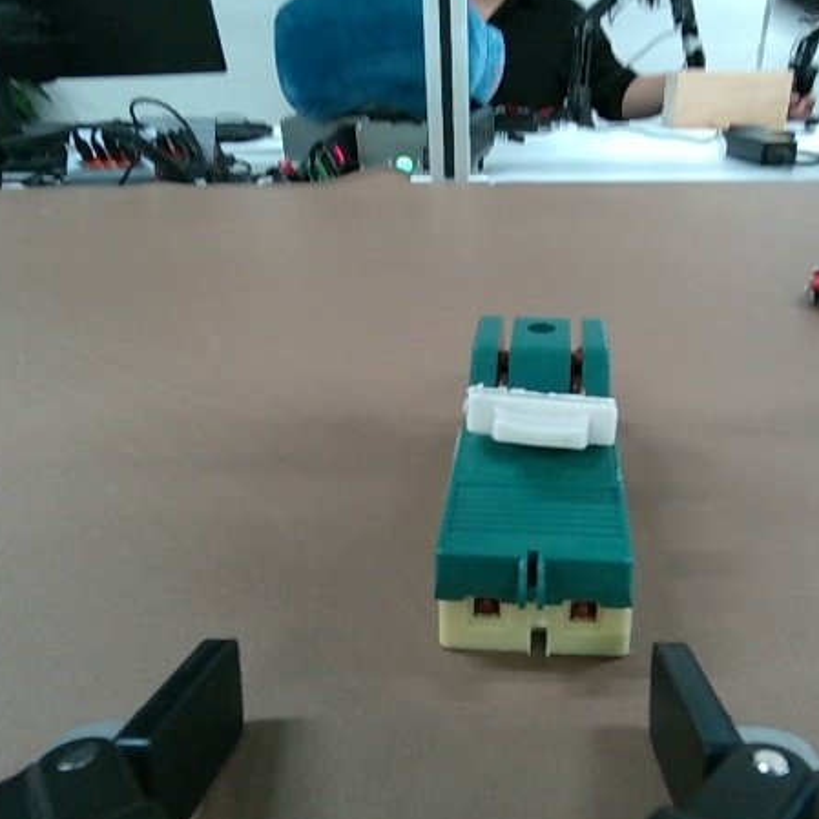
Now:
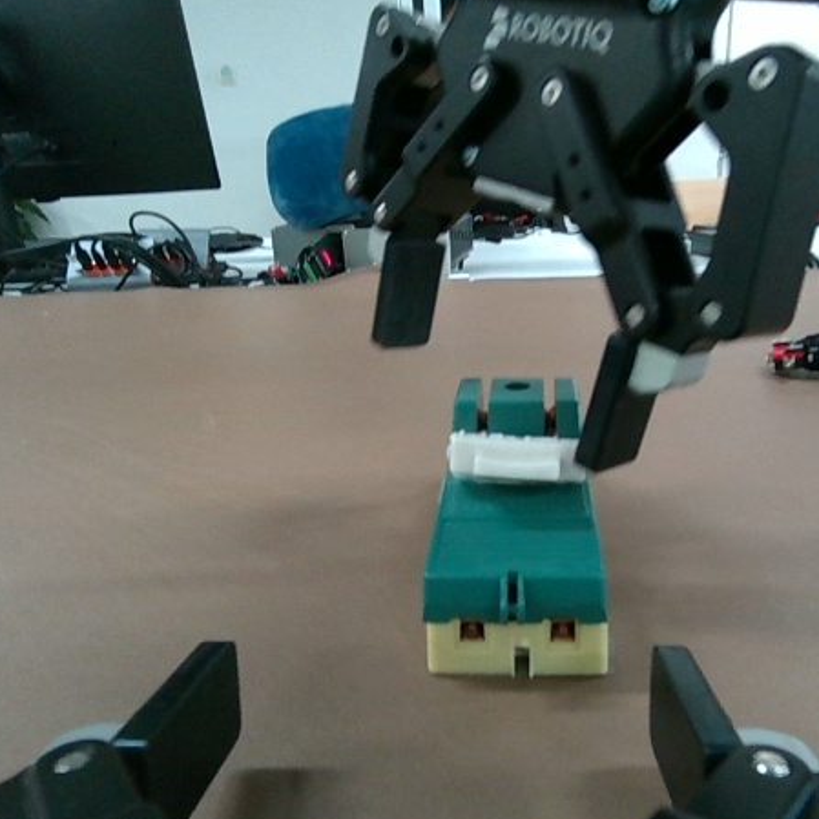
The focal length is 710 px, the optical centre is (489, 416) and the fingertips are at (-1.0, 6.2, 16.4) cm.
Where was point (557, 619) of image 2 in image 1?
[578, 600]
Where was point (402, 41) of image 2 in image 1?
out of view
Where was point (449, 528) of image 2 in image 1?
[464, 493]
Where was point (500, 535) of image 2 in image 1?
[520, 504]
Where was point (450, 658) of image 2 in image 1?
[463, 633]
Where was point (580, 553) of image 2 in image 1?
[606, 530]
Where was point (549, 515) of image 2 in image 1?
[573, 482]
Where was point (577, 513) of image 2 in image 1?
[603, 481]
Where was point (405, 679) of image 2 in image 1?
[414, 650]
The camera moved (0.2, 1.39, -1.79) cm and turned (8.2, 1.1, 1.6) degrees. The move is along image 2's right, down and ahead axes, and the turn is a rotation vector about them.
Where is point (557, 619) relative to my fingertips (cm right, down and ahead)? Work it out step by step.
Match in image 1: (578, 600)
Lens distortion: small
Without the rotation = (578, 600) rotated by (-8.2, -1.1, -1.6) degrees = (575, 710)
Shift in y = 710 - 619 = 91 px
Pixels from centre = 710 - 416 = 294 px
Depth = (focal length × move down - pixels from centre × move ahead) / shift = (710 × 1.39 - 294 × (-1.79)) / 91 = (986.9 - (-526.26)) / 91 = 1513.16 / 91 = 16.6 cm
Right of the camera = (x - centre x) × depth / focal length = (557 - 489) × 16.6 / 710 = 1.6 cm
Down from the camera = (y - centre y) × depth / focal length = (619 - 416) × 16.6 / 710 = 4.7 cm
Offset = (right, down, depth) - fingertips = (1.6, 4.7, 16.6) - (-1.0, 6.2, 16.4) = (2.6, -1.5, 0.2) cm
Would the fingertips close on that exact spot? maybe
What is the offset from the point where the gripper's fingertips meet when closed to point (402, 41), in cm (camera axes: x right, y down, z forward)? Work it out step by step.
Match in image 1: out of view, so can't triangulate
Depth ≈ 20.0 cm
Right of the camera = (x - centre x) × depth / focal length = (402 - 489) × 20.0 / 710 = -2.5 cm
Down from the camera = (y - centre y) × depth / focal length = (41 - 416) × 20.0 / 710 = -10.6 cm
Offset = (right, down, depth) - fingertips = (-2.5, -10.6, 20.0) - (-1.0, 6.2, 16.4) = (-1.5, -16.8, 3.6) cm
Would the fingertips close on that exact spot? no
